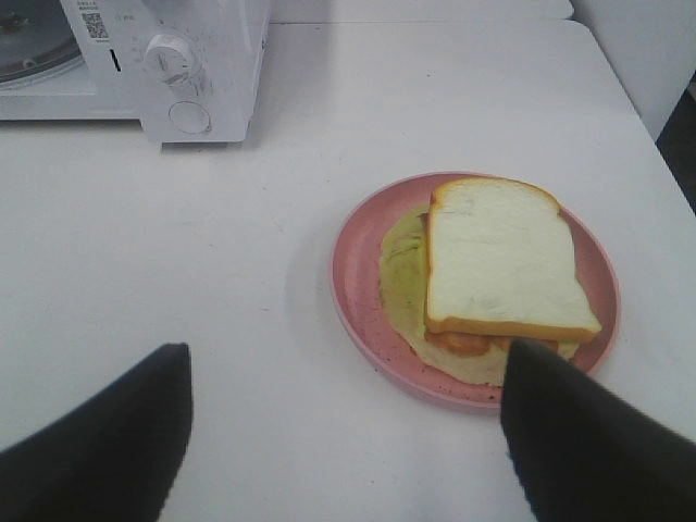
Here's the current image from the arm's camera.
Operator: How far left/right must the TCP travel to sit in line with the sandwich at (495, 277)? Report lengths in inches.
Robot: Right by 4.2 inches.
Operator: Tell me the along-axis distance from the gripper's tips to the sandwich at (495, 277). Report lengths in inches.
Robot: Approximately 9.3 inches.
